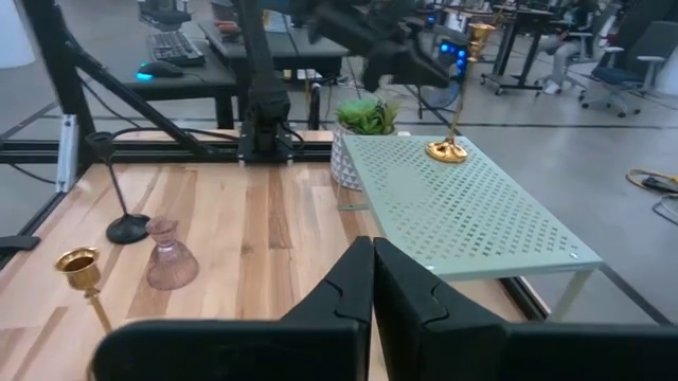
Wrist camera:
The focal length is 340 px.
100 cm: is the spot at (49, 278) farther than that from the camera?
No

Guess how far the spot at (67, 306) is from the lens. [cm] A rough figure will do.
43 cm or so.

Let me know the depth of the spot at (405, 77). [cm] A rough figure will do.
Estimated at 47 cm.

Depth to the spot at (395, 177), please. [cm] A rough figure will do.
It's about 48 cm away.

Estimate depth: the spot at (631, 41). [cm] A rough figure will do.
Maybe 390 cm.

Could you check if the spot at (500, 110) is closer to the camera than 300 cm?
No

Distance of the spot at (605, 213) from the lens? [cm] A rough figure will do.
About 225 cm.

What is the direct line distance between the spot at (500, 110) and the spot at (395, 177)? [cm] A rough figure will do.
My estimate is 380 cm.

